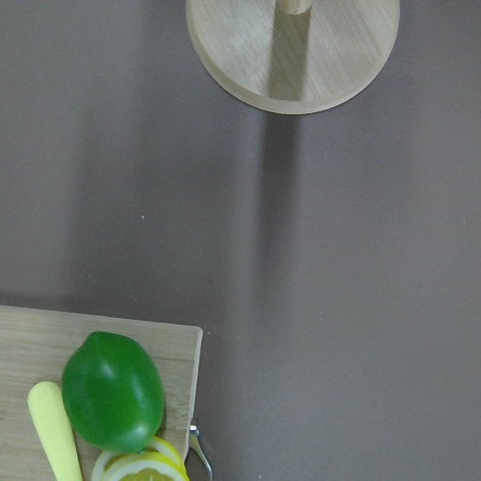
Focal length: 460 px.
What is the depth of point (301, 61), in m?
0.322
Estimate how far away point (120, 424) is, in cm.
25.4
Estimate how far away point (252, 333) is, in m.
0.319
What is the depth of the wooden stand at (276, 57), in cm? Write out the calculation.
Physical span ≈ 13.3 cm
Endpoints: (199, 57), (388, 57)
Span in pixels = 388 − 199 = 189 px
Depth = focal length × physical span / span in pixels = 460 × 13.3 / 189 = 32.4 cm
